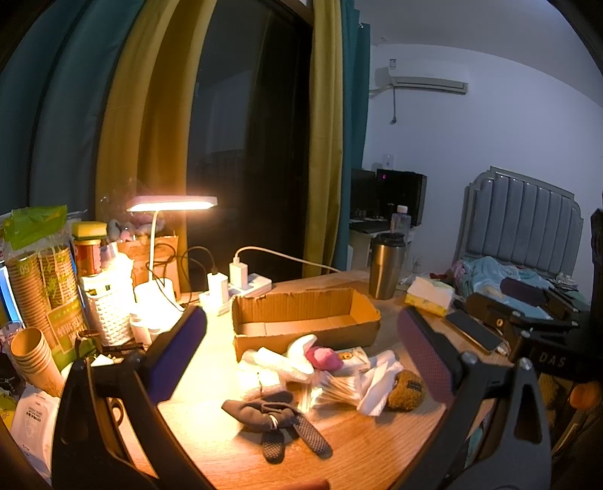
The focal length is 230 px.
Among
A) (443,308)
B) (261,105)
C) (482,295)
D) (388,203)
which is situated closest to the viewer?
(482,295)

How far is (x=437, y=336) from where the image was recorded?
0.253 feet

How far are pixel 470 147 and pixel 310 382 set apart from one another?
232.1cm

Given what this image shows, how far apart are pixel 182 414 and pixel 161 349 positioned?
269 millimetres

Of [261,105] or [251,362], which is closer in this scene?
[251,362]

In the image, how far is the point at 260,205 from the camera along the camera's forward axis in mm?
1174

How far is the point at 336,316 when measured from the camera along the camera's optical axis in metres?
0.49

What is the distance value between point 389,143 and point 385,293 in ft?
6.38

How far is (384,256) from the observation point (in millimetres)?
540

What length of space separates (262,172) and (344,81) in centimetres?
69.8

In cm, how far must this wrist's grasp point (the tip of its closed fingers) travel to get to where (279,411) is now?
20.6

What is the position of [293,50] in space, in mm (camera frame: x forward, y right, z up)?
(1071, -41, 1209)

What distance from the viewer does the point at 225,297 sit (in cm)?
48.2

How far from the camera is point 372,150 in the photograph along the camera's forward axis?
211.3 cm

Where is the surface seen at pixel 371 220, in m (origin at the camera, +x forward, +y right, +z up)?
(1.779, 0.567, 0.188)

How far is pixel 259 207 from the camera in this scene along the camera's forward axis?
1175 millimetres

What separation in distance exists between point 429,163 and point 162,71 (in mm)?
2165

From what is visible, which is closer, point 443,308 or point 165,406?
point 165,406

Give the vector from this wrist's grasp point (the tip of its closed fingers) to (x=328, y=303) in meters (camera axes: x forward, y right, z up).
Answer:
(0.355, 0.063, -0.094)

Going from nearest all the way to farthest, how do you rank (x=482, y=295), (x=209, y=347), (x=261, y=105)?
(x=482, y=295)
(x=209, y=347)
(x=261, y=105)

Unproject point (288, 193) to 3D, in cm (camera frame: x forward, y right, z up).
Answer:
(125.1, -6.3, 27.5)

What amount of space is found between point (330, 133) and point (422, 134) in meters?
1.40

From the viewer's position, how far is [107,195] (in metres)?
0.42

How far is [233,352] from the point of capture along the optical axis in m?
0.37

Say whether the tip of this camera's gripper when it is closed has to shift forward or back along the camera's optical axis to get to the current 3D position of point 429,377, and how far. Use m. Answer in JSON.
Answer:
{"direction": "back", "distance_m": 0.060}

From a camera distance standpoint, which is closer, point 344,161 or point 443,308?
point 443,308

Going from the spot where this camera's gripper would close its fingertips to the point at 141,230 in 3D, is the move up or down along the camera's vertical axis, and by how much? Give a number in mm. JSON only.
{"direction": "up", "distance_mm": 65}
